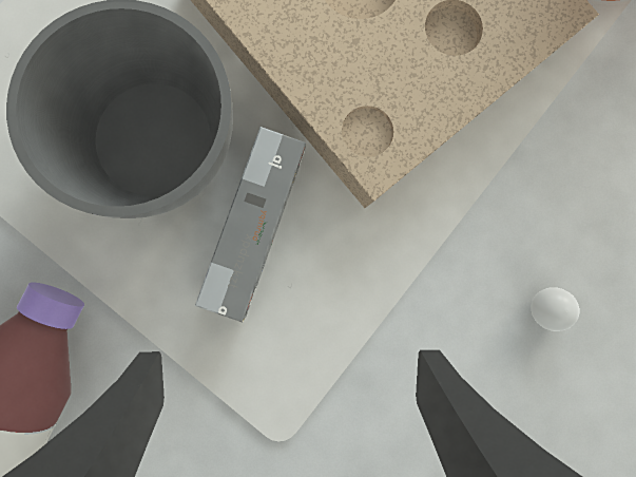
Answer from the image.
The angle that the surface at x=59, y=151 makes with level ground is 77 deg.
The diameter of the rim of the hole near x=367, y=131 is 3 cm.
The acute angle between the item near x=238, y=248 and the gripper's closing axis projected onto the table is 70 deg.
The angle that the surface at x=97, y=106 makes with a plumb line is 25 deg.
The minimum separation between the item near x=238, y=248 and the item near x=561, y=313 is 16 cm.
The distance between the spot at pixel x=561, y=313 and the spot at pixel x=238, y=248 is 18 cm.
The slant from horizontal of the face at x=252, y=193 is 0 deg.
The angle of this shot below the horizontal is 85 deg.
